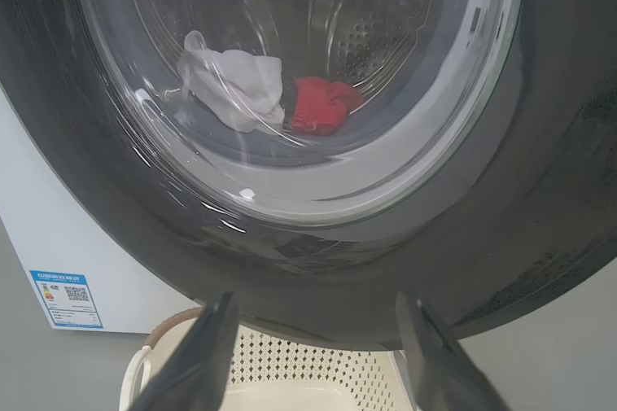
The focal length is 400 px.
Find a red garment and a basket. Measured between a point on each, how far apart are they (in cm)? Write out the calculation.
Red garment: pixel (326, 100), depth ≈ 43.9 cm
Basket: pixel (319, 399), depth ≈ 57.3 cm
Gap in the image plane ≈ 37.5 cm
Depth gap = 57.3 - 43.9 = 13.4 cm
Straight-line distance = sqrt(gap in the image plane^2 + depth gap^2) = sqrt(37.5^2 + 13.4^2) = 39.8 cm
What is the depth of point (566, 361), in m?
0.695
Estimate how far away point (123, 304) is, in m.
0.545
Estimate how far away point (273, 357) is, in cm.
55.6
